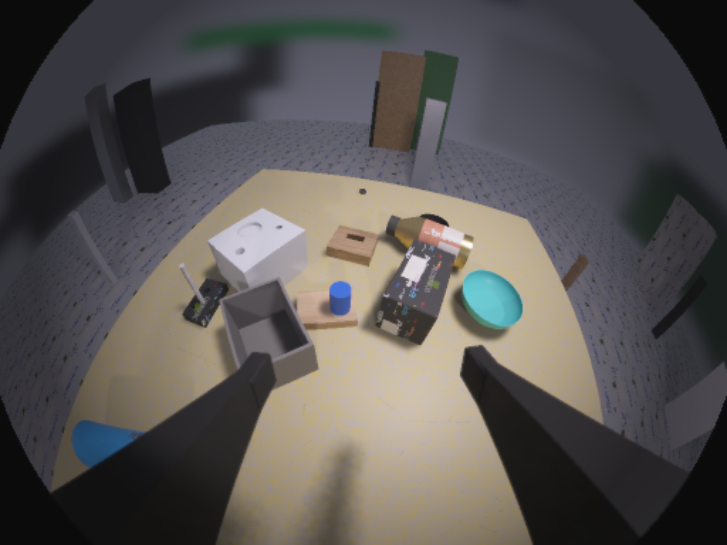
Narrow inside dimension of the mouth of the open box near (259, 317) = 5.8 cm
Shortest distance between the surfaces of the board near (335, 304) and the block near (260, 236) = 2.7 cm
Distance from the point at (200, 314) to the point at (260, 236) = 11.5 cm
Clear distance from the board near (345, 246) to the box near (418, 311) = 4.6 cm
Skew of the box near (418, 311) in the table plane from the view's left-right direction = 64°
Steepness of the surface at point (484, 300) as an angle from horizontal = 1°
